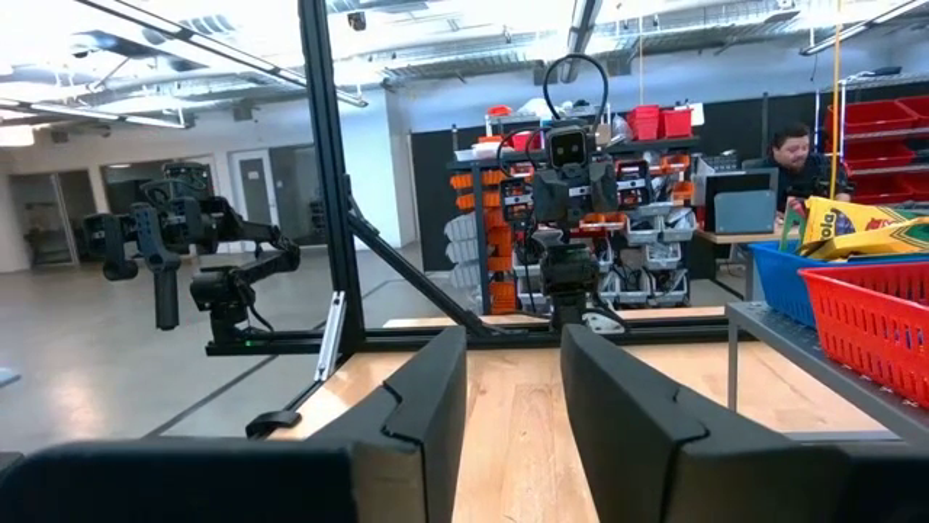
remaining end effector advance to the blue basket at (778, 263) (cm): 25.8
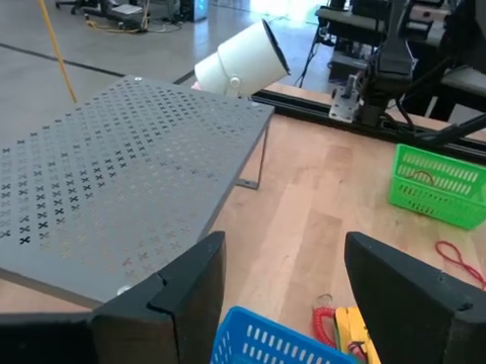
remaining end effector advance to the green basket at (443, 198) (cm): 34.0
